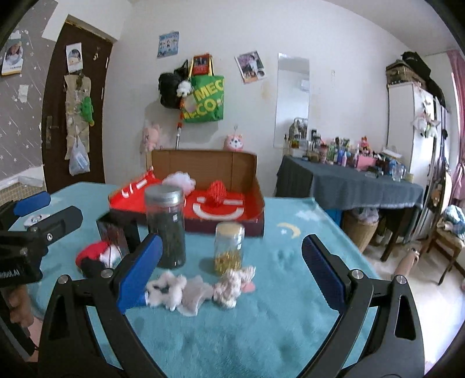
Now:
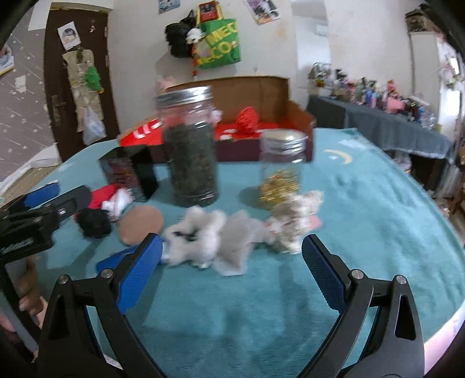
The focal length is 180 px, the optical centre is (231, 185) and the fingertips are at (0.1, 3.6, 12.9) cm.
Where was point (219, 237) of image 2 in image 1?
[182, 293]
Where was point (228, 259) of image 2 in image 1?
[187, 306]
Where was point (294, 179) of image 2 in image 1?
[237, 259]
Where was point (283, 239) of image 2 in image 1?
[222, 298]
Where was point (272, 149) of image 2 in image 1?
[222, 239]
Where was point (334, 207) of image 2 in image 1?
[269, 276]
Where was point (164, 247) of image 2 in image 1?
[147, 295]
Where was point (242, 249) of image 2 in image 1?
[196, 301]
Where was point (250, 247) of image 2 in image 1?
[202, 300]
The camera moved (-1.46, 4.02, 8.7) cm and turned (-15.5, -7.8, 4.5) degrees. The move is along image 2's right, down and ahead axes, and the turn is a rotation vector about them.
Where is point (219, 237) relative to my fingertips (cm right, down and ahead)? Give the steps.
Same point in image 1: (182, 293)
Lens distortion: too large to triangulate
Estimated depth ~ 14.3 cm
Right of the camera ~ -1.0 cm
Down from the camera ~ 4.3 cm
From the fingertips = (right, down, depth) - fingertips = (-1.0, 4.3, 14.3) - (0.1, 3.6, 12.9) = (-1.1, 0.7, 1.4) cm
Is that point where the fingertips would close? maybe
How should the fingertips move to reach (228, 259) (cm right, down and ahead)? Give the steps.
Same point in image 1: (187, 306)
Lens distortion: too large to triangulate
Estimated depth ~ 13.2 cm
Right of the camera ~ -0.2 cm
Down from the camera ~ 5.8 cm
From the fingertips = (right, down, depth) - fingertips = (-0.2, 5.8, 13.2) - (0.1, 3.6, 12.9) = (-0.3, 2.2, 0.3) cm
Is that point where the fingertips would close? no
